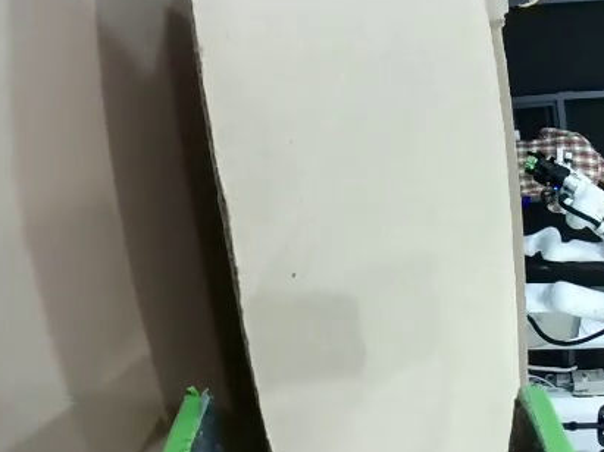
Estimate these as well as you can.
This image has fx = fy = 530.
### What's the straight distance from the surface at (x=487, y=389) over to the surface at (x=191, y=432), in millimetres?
Just about 132 millimetres.

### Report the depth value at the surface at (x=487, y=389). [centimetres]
Roughly 20.2 centimetres.

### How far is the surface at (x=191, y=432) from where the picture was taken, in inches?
I'd estimate 4.7 inches.

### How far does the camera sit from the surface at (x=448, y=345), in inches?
About 7.3 inches from the camera.

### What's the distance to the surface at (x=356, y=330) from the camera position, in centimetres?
Looks like 15.7 centimetres.

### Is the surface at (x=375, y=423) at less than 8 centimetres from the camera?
No

